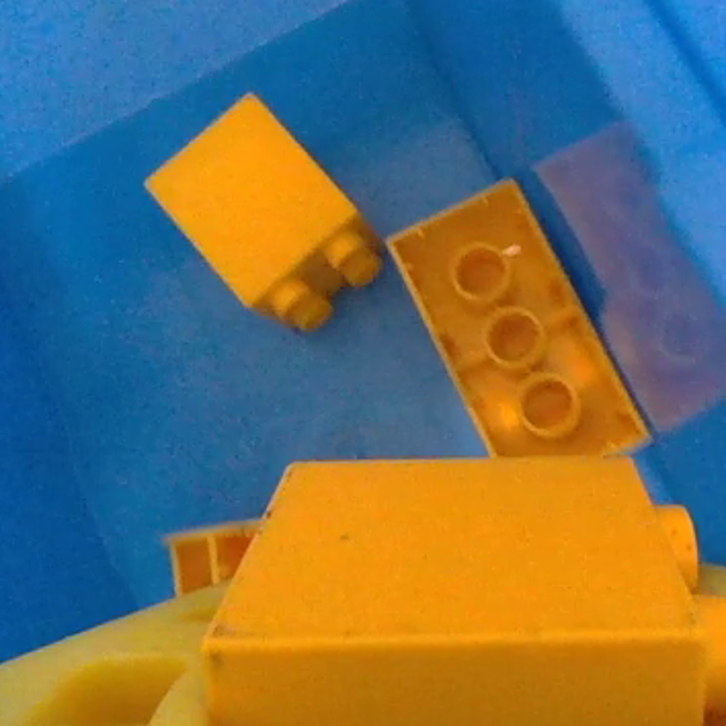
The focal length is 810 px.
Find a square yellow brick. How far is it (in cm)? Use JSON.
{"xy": [271, 224], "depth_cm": 17.4}
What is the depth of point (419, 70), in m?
0.21
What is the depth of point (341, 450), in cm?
19.5
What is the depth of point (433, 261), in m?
0.18
